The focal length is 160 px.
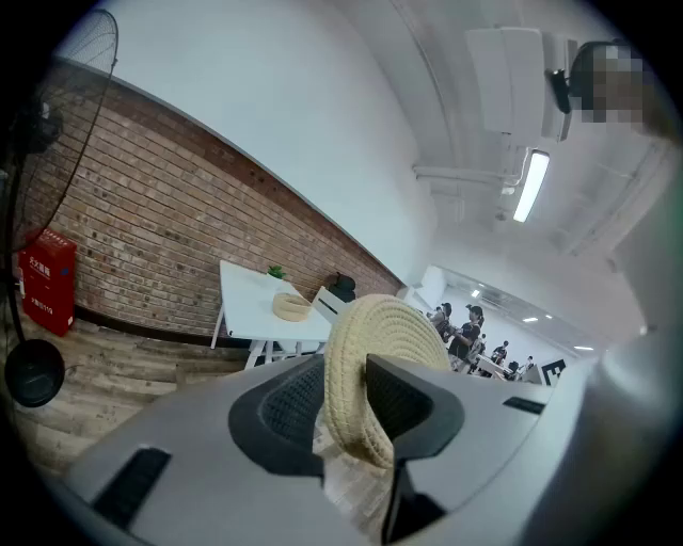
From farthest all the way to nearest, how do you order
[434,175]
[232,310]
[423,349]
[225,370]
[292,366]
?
[434,175], [225,370], [232,310], [423,349], [292,366]

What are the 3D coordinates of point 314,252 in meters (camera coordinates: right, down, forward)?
(-0.286, -0.216, 1.540)

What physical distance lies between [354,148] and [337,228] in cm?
77.9

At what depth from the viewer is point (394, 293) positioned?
3219 mm

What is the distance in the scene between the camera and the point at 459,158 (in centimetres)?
163.6

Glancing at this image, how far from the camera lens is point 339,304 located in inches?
53.81

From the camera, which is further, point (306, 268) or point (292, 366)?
point (306, 268)

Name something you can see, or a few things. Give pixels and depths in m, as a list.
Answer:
- small box [290,308]: 0.727 m

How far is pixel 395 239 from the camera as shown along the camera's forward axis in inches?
86.61

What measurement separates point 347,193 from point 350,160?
0.974ft

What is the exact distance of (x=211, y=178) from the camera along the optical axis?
763mm

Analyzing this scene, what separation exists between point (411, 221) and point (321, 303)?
73.69 inches

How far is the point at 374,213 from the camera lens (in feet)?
5.605

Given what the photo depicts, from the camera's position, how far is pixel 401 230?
7.372 feet

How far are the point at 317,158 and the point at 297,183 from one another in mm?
261

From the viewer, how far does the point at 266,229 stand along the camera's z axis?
1.152 metres

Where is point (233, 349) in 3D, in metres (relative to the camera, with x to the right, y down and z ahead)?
(-0.993, 0.675, 1.208)

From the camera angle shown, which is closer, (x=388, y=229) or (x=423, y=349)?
(x=423, y=349)
